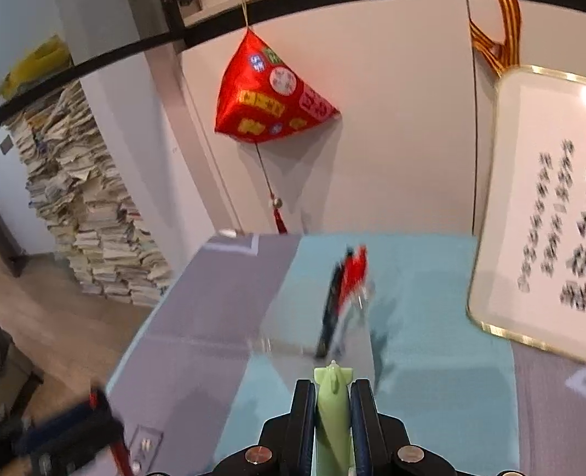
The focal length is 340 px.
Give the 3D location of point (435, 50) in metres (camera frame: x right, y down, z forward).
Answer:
(0.203, -0.301, 0.430)

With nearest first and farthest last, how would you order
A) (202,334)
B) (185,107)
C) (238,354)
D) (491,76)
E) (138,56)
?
(238,354)
(202,334)
(491,76)
(138,56)
(185,107)

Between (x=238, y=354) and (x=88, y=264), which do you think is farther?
(x=88, y=264)

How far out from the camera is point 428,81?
0.465 metres

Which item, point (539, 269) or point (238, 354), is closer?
point (539, 269)

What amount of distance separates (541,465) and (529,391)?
0.067m

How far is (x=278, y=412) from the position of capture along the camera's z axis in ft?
0.864

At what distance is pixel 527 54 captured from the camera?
1.199 feet

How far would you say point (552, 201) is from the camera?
215mm

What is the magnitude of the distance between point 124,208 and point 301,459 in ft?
3.556

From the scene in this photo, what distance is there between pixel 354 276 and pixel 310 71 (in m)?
0.443

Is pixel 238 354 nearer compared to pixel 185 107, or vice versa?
pixel 238 354

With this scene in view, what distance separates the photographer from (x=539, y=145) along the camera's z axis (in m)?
0.215

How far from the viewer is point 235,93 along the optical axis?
1.504ft

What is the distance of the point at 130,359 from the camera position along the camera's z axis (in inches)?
14.21

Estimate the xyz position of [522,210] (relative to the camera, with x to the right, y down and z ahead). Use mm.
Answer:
(188, -32, 234)

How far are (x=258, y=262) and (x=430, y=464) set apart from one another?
398mm

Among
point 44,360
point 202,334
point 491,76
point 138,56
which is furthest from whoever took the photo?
point 44,360

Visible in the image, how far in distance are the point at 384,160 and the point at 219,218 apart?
38.9cm

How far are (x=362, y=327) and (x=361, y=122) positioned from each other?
44.1 centimetres

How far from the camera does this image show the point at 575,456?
5.73 inches

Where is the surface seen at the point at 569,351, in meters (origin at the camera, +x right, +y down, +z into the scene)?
(0.245, 0.089, 0.213)

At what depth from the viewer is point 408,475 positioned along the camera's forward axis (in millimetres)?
59
